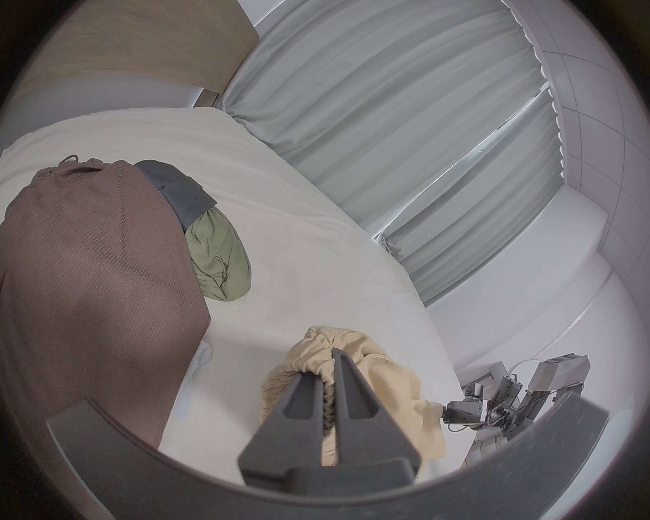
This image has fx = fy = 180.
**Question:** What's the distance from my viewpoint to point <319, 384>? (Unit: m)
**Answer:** 0.06

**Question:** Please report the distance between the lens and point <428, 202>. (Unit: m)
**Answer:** 1.20

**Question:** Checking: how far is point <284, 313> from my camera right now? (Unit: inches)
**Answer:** 11

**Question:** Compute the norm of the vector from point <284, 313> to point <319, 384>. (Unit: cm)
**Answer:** 23

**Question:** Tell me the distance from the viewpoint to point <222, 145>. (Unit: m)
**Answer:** 0.48

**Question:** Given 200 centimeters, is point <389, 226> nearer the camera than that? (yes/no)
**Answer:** yes

